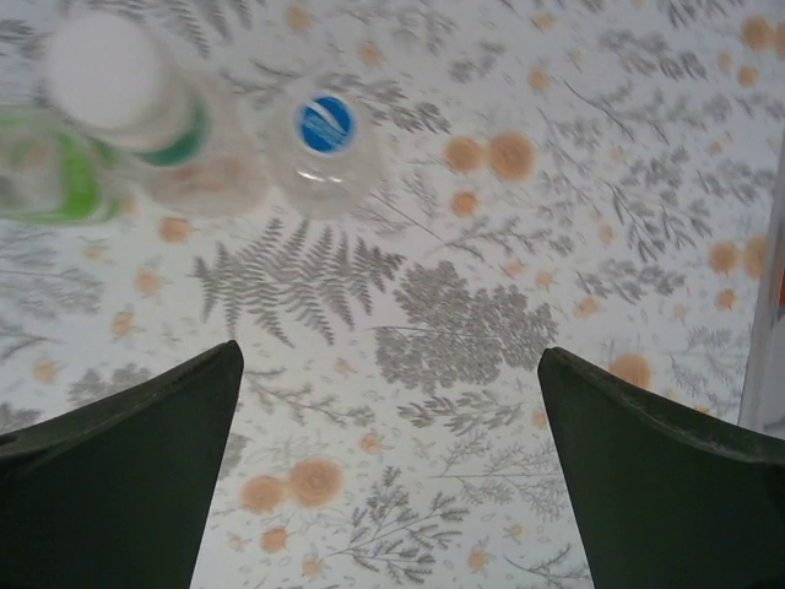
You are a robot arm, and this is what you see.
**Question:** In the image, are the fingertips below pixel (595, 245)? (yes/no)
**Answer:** yes

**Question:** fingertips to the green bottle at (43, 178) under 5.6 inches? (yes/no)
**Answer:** no

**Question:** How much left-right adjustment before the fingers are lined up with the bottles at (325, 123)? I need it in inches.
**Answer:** 1.1 inches to the left

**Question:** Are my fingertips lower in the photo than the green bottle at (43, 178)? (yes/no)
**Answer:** yes

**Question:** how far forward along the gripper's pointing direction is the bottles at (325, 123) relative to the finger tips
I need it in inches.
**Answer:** about 4.3 inches

